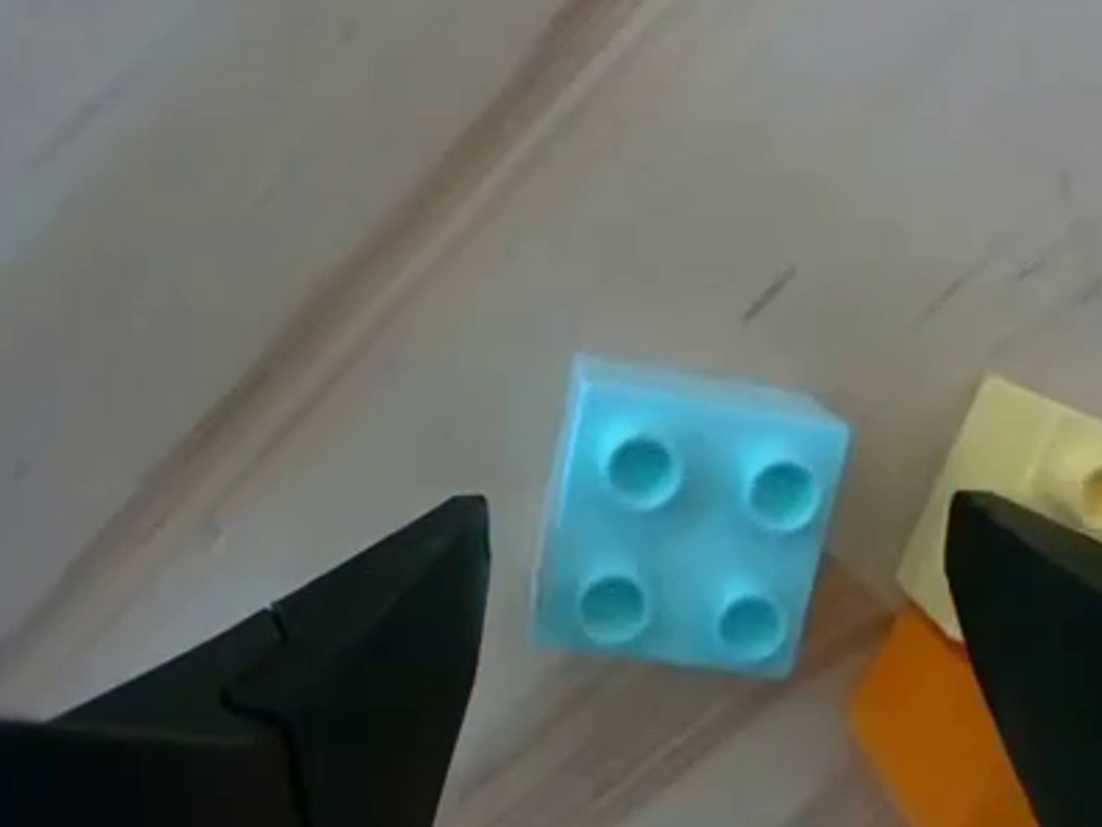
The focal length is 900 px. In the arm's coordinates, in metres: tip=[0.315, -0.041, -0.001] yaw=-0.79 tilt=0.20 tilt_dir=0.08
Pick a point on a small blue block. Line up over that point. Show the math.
Small blue block: pixel (697, 474)
Spot straight below the gripper: (728, 527)
Error right in the picture ≈ -0.005 m
Error up in the picture ≈ 0.009 m
Picture right, in the arm's axes = (cos(yaw), sin(yaw)) = (cos(-0.79), sin(-0.79)) = (0.704, -0.710)
Picture up, in the arm's axes = (-sin(yaw), cos(yaw)) = (0.710, 0.704)
Move = error right × picture right + error up × picture up = -0.005 × (0.704, -0.710) + 0.009 × (0.710, 0.704) = (0.003, 0.010) m
New position = tip + move = (0.315, -0.041) + (0.003, 0.010) = (0.318, -0.031) m
Distance to move = √(0.003² + 0.010²) = 0.010 m
Lined up before moving (within 0.02 m)? 0.010 < 0.02, so yes
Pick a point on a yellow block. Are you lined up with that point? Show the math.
Yellow block: pixel (1042, 455)
Spot straight below the gripper: (728, 527)
Error right in the picture ≈ 0.037 m
Error up in the picture ≈ 0.009 m
Picture right, in the arm's axes = (cos(yaw), sin(yaw)) = (cos(-0.79), sin(-0.79)) = (0.704, -0.710)
Picture up, in the arm's axes = (-sin(yaw), cos(yaw)) = (0.710, 0.704)
Move = error right × picture right + error up × picture up = 0.037 × (0.704, -0.710) + 0.009 × (0.710, 0.704) = (0.032, -0.020) m
New position = tip + move = (0.315, -0.041) + (0.032, -0.020) = (0.347, -0.061) m
Distance to move = √(0.032² + (-0.020)²) = 0.038 m
Lined up (within 0.02 m)? 0.038 ≥ 0.02, so no
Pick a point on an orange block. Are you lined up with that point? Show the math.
Orange block: pixel (919, 714)
Spot straight below the gripper: (728, 527)
Error right in the picture ≈ 0.024 m
Error up in the picture ≈ -0.024 m
Picture right, in the arm's axes = (cos(yaw), sin(yaw)) = (cos(-0.79), sin(-0.79)) = (0.704, -0.710)
Picture up, in the arm's axes = (-sin(yaw), cos(yaw)) = (0.710, 0.704)
Move = error right × picture right + error up × picture up = 0.024 × (0.704, -0.710) + (-0.024) × (0.710, 0.704) = (0.000, -0.034) m
New position = tip + move = (0.315, -0.041) + (0.000, -0.034) = (0.315, -0.075) m
Distance to move = √(0.000² + (-0.034)²) = 0.034 m
Lined up (within 0.02 m)? 0.034 ≥ 0.02, so no
